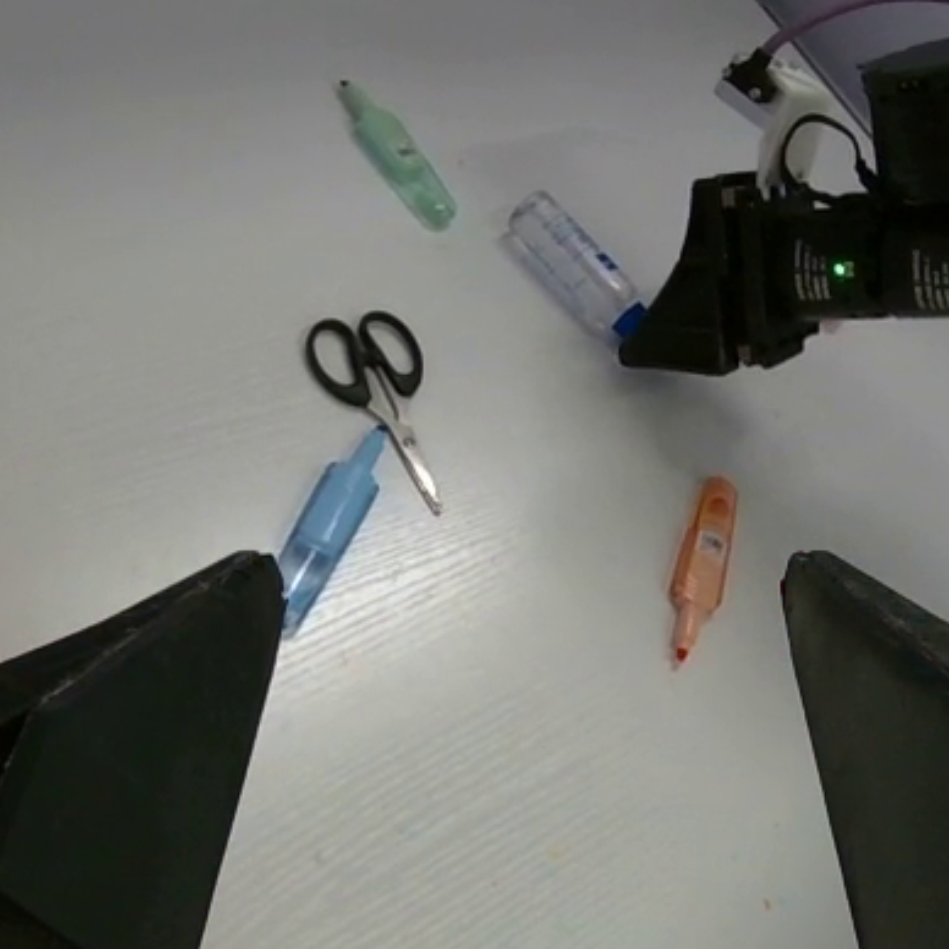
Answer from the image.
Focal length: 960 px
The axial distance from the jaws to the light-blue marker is 18.4 centimeters.
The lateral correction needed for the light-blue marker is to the left.
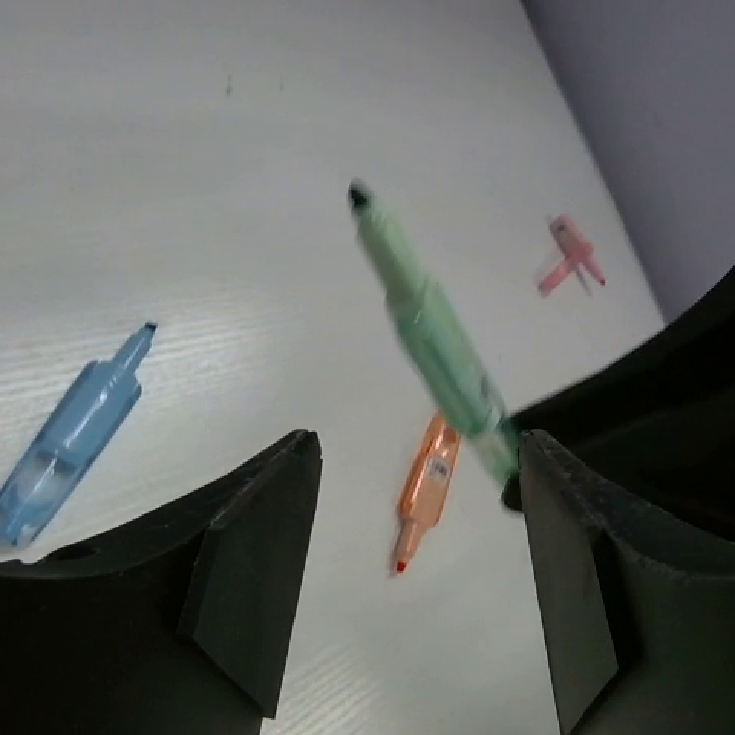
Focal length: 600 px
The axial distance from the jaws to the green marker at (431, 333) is 2.6 centimeters.
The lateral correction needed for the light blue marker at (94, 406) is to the left.
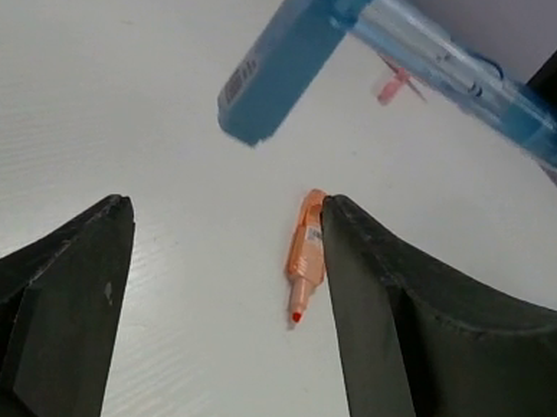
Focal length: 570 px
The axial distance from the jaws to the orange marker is 9.3 centimeters.
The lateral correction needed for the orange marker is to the right.
